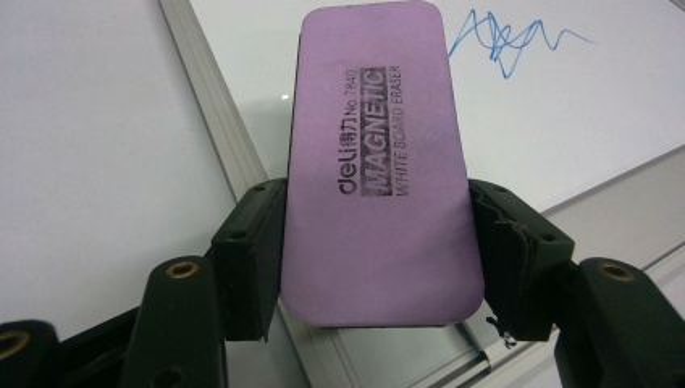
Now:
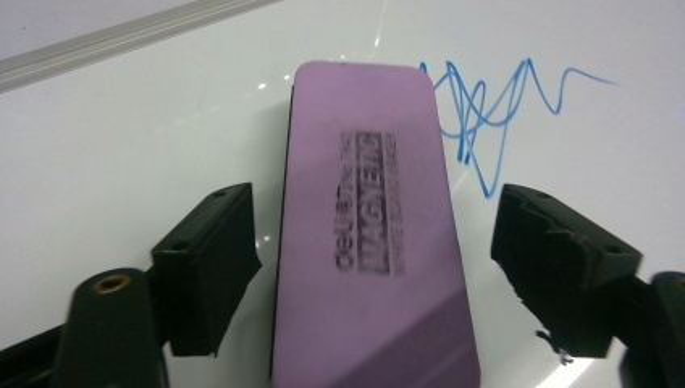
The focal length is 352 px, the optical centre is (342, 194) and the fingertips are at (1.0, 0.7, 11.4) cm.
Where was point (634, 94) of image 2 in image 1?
[605, 51]
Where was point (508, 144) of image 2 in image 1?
[521, 58]
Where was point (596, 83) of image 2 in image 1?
[582, 40]
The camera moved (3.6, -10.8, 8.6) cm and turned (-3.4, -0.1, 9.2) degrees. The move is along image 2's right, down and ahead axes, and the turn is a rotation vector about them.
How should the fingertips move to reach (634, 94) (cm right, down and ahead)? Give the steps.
Same point in image 1: (605, 51)
Lens distortion: small
With the camera's turn undone = (605, 51) rotated by (3.4, 0.1, -9.2) degrees = (585, -16)
Parallax in y = -16 − 94 = -110 px
Pixels from centre = -16 − 194 = -210 px
Depth = (focal length × move down − pixels from centre × move ahead) ÷ parallax = (352 × (-10.8) − (-210) × 8.6) ÷ (-110) = (-3801.6 − (-1806)) ÷ (-110) = -1995.6 ÷ (-110) = 18.1 cm
Right of the camera ≈ 15.2 cm
Down from the camera ≈ -5.2 cm
From the fingertips = (right, down, depth) − fingertips = (15.2, -5.2, 18.1) − (1.0, 0.7, 11.4) = (14.2, -5.9, 6.7) cm
Between the fingers? no
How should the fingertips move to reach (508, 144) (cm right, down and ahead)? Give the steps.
Same point in image 1: (521, 58)
Lens distortion: small
With the camera's turn undone = (521, 58) rotated by (3.4, 0.1, -9.2) degrees = (500, 5)
Parallax in y = 5 − 144 = -139 px
Pixels from centre = 5 − 194 = -189 px
Depth = (focal length × move down − pixels from centre × move ahead) ÷ parallax = (352 × (-10.8) − (-189) × 8.6) ÷ (-139) = (-3801.6 − (-1625.4)) ÷ (-139) = -2176.2 ÷ (-139) = 15.7 cm
Right of the camera = (x − centre x) × depth ÷ focal length = (508 − 342) × 15.7 ÷ 352 = 7.4 cm
Down from the camera = (y − centre y) × depth ÷ focal length = (144 − 194) × 15.7 ÷ 352 = -2.2 cm
From the fingertips = (right, down, depth) − fingertips = (7.4, -2.2, 15.7) − (1.0, 0.7, 11.4) = (6.4, -2.9, 4.3) cm
Between the fingers? no
